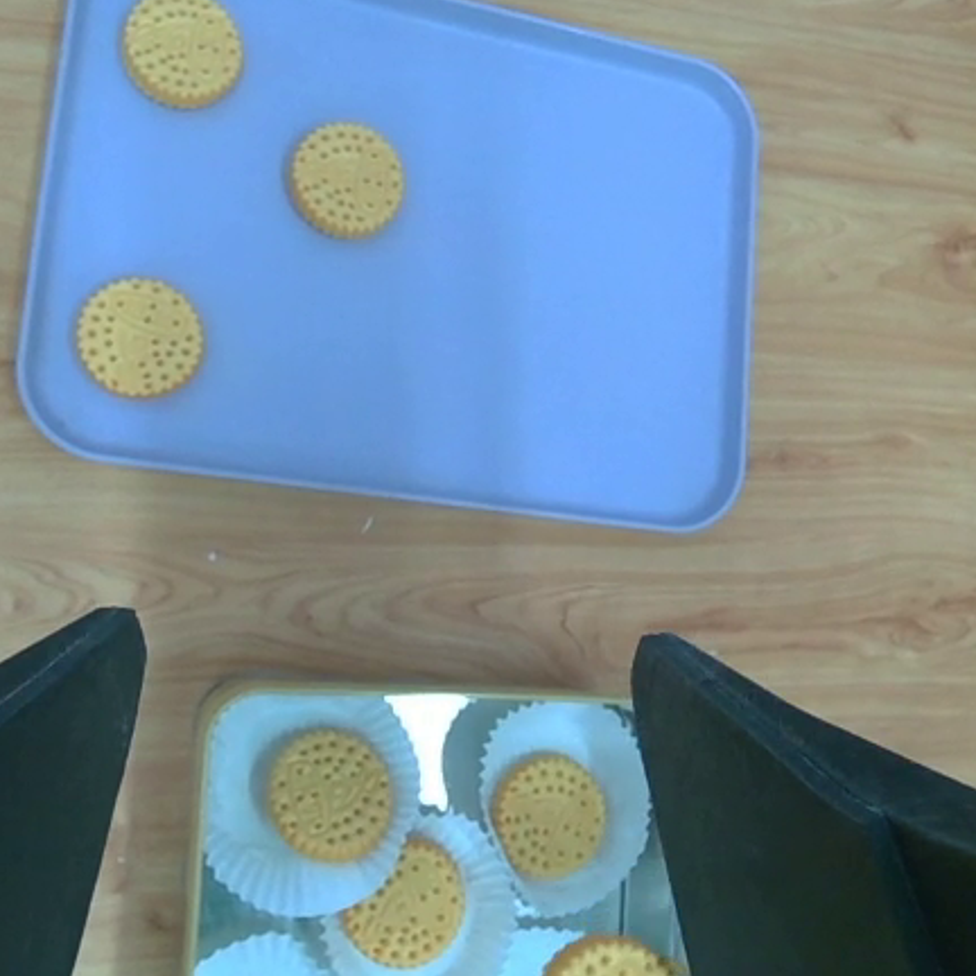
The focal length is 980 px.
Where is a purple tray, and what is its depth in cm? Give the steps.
Pixel: (543, 263)
Edges: (38, 193), (753, 281)
Apparent size = √((753 − 38)² + (281 − 193)²) = 720 px
True size ≈ 31.4 cm
Depth = focal length × true size ÷ apparent size = 980 × 31.4 ÷ 720 = 42.7 cm
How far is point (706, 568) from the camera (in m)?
0.439
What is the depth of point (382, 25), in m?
0.422
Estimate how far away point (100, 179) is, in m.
0.387
